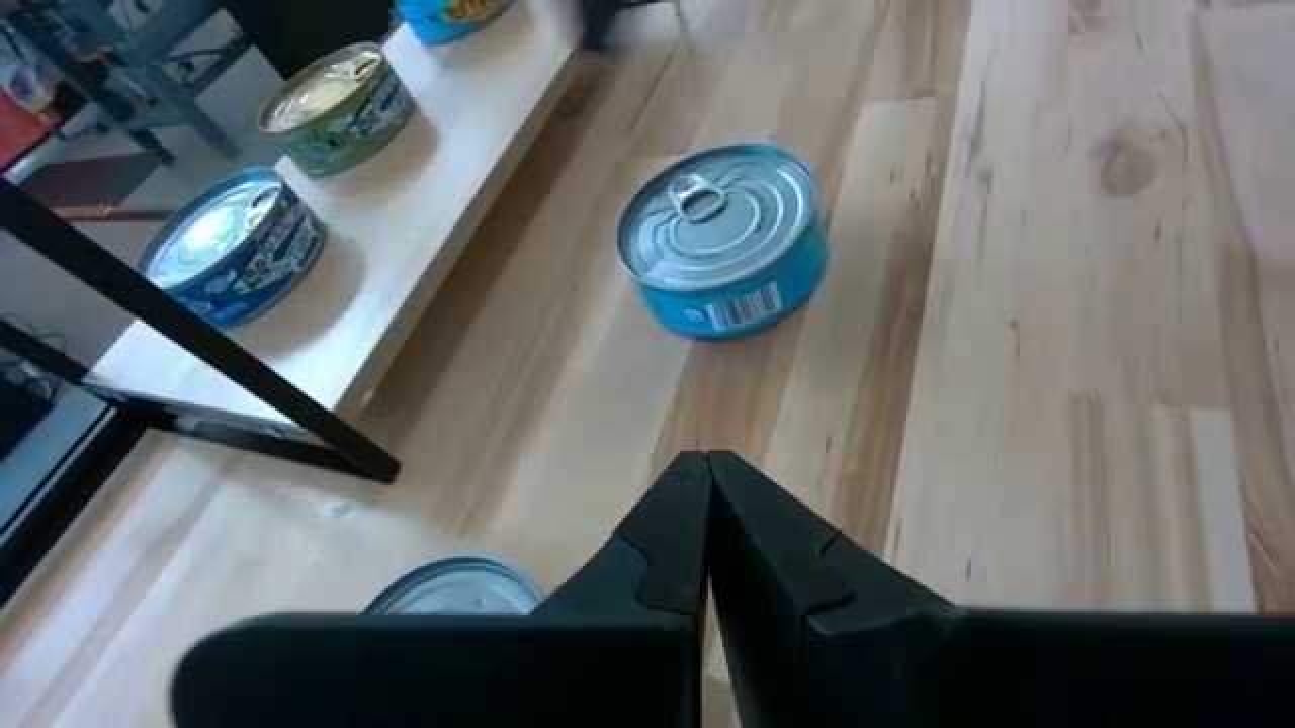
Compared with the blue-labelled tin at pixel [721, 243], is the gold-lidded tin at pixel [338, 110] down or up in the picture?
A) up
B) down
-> A
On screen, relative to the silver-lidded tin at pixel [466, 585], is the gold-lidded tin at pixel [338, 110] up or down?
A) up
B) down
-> A
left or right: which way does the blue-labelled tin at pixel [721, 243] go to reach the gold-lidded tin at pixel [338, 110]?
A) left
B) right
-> A
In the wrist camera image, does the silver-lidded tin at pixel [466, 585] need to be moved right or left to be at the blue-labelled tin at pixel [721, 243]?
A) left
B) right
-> B
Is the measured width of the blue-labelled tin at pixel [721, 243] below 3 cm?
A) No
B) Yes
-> A
